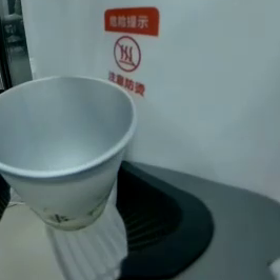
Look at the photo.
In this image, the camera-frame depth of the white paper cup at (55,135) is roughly 9.4 cm.
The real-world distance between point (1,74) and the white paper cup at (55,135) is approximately 71.9 cm.
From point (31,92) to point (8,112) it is 1.8 cm.
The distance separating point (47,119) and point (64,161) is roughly 3.4 cm.
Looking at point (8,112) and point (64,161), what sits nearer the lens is point (8,112).
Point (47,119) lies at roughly 8.6 cm from the camera.
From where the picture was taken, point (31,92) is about 7.3 cm away.
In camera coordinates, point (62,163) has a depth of 10.5 cm.
